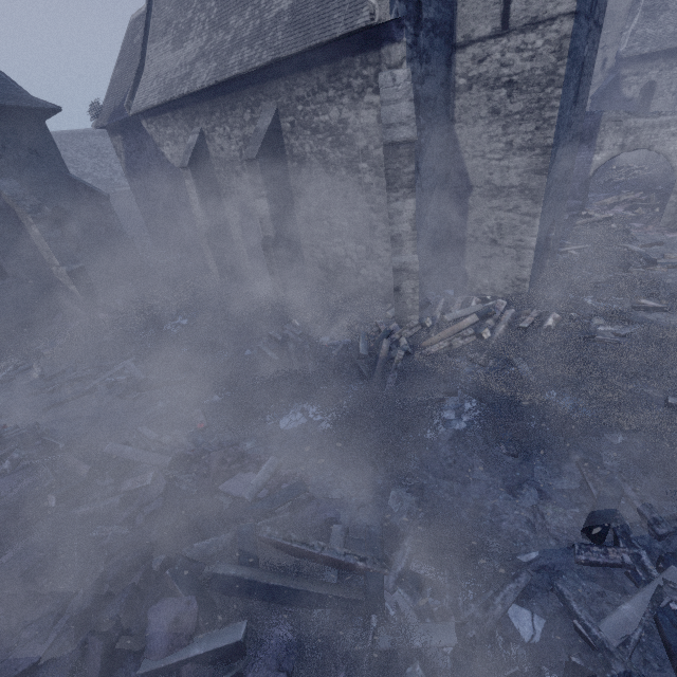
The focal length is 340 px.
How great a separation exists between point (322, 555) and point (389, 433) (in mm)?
2371

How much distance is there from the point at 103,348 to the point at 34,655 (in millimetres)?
8413

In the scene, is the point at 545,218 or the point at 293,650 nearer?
the point at 293,650

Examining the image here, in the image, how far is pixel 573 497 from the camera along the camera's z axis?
4980mm

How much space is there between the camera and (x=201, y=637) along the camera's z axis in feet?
12.4

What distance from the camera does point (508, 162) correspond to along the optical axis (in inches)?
350

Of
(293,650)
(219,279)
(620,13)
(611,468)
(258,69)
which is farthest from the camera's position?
(620,13)

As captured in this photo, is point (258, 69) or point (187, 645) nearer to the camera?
point (187, 645)

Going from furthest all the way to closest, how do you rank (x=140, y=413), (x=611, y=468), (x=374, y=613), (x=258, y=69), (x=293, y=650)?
(x=258, y=69)
(x=140, y=413)
(x=611, y=468)
(x=374, y=613)
(x=293, y=650)

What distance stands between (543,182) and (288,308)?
8058 millimetres

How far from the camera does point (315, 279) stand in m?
12.4

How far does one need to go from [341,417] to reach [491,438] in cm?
268

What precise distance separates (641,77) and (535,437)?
3330 cm

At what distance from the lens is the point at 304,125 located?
31.4 feet

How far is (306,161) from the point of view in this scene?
10.1 meters

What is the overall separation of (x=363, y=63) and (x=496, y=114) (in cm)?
358

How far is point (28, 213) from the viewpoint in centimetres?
1104

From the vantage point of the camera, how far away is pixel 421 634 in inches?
148

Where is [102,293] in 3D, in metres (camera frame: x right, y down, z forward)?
(-10.44, -1.98, 14.95)

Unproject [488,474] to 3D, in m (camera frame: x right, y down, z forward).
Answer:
(2.43, 2.20, 5.49)

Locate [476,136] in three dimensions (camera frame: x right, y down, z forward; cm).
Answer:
(370, -540, 907)

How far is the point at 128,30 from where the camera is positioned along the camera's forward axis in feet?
59.7

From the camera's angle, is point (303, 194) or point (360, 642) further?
point (303, 194)
